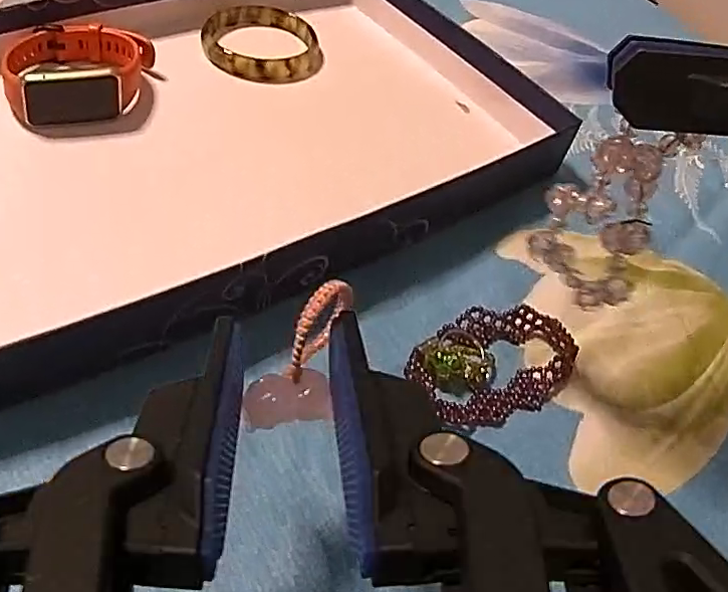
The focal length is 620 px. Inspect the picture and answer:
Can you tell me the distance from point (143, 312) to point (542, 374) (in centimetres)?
13.9

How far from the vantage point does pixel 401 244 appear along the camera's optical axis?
0.235m

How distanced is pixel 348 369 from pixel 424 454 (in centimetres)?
2.7

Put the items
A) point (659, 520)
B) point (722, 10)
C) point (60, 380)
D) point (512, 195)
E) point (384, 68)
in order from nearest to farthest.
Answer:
point (659, 520)
point (60, 380)
point (512, 195)
point (384, 68)
point (722, 10)

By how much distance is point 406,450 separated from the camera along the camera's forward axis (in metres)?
0.090

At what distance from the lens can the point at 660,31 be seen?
1.507ft

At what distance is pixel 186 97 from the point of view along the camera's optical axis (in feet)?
0.875

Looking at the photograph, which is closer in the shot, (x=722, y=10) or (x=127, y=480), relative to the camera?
(x=127, y=480)

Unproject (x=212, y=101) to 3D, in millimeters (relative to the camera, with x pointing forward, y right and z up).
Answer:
(268, -69, 89)

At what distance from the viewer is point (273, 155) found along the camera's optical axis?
0.255 meters

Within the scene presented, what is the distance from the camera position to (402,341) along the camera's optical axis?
0.214 m

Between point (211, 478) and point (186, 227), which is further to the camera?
point (186, 227)

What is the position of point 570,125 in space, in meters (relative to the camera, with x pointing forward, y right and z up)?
(0.265, 0.096, 0.074)

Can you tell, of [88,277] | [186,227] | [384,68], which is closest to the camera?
[88,277]

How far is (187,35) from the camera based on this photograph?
11.71 inches

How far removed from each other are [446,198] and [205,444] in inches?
6.44

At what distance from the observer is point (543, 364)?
222 mm

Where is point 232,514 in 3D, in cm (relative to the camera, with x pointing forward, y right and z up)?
(16.4, -3.5, -6.2)

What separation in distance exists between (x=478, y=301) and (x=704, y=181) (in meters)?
0.190

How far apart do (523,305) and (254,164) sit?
12.3 centimetres

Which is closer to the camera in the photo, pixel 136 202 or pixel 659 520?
pixel 659 520

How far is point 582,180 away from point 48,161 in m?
0.250

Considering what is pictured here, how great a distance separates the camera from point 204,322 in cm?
18.9
